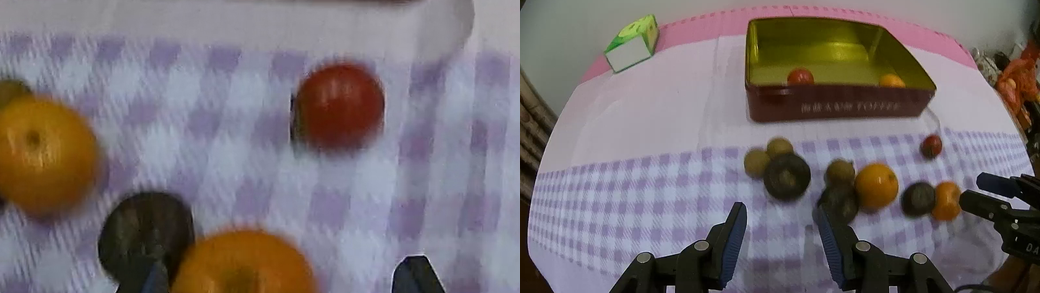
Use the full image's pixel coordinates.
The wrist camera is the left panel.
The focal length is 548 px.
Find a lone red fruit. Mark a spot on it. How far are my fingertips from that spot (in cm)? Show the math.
Where the fingertips would meet: pixel (283, 279), depth ≈ 12.9 cm
Lone red fruit: pixel (339, 105), depth ≈ 16.8 cm
Ahead = object depth - fingertip depth = 16.8 - 12.9 = 3.9 cm
Right of the fingertips ≈ 1.8 cm
Down from the fingertips ≈ -4.4 cm
Distance = √(ahead² + right² + down²) = √(3.9² + 1.8² + (-4.4)²) = 6.1 cm
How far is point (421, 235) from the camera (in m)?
0.17
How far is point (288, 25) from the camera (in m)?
0.21
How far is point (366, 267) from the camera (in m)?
0.17
